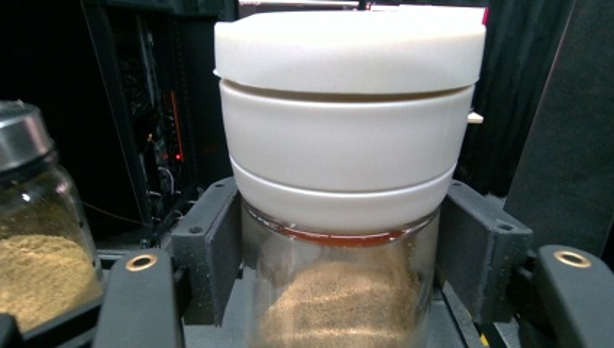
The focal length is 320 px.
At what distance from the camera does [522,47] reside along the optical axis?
1.792 m

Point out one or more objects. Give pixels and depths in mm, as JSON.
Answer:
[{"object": "white-lidded jar", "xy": [348, 180], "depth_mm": 63}, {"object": "metal-lidded jar", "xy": [36, 224], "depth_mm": 137}]

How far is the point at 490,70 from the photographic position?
1.900m

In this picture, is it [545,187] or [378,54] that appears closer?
[378,54]

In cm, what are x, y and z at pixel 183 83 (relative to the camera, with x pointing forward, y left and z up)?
(179.7, 70.7, 52.0)

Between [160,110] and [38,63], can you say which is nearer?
[38,63]

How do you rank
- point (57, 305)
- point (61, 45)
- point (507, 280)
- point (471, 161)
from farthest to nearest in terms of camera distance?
point (471, 161), point (61, 45), point (57, 305), point (507, 280)

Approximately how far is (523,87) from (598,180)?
43.15 inches

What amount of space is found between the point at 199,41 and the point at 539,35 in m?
1.849

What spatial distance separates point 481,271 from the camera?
7.6cm

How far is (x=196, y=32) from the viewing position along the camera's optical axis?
1553 mm

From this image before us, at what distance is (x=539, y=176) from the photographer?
3.516 ft

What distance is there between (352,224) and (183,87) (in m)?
1.951

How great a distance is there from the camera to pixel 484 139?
206.0 cm

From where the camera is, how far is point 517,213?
113.8 centimetres

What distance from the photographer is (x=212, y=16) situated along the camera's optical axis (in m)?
1.424

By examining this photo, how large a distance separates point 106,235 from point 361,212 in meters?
1.846

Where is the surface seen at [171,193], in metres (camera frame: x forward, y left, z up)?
(1.884, 0.810, -0.116)
